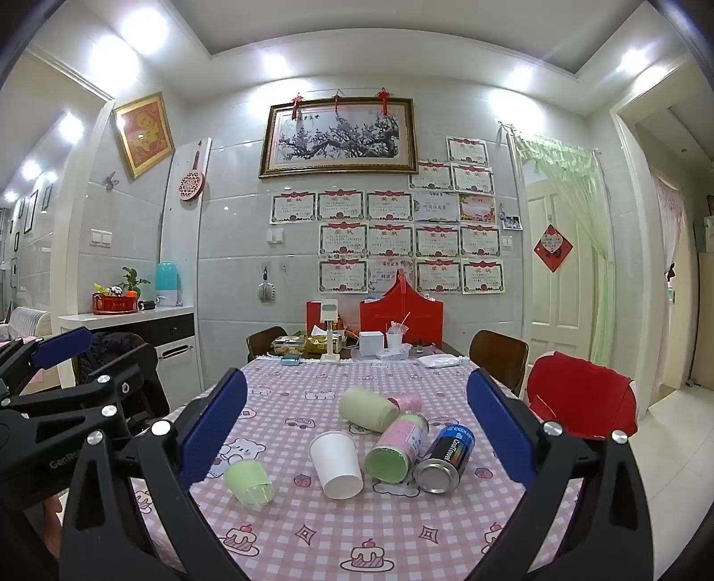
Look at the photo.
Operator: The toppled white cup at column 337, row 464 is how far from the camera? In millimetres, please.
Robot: The distance from the camera to the toppled white cup at column 337, row 464 is 309 mm.
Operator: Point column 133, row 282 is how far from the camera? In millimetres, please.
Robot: The distance from the camera to point column 133, row 282 is 1206 mm.
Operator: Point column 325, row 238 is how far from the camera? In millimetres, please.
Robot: The distance from the camera to point column 325, row 238 is 1528 mm.
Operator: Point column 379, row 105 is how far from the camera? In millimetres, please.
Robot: The distance from the camera to point column 379, row 105 is 1486 mm.
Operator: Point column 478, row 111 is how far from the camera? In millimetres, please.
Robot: The distance from the camera to point column 478, row 111 is 1462 mm.
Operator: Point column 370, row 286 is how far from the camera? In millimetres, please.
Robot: The distance from the camera to point column 370, row 286 is 1518 mm.
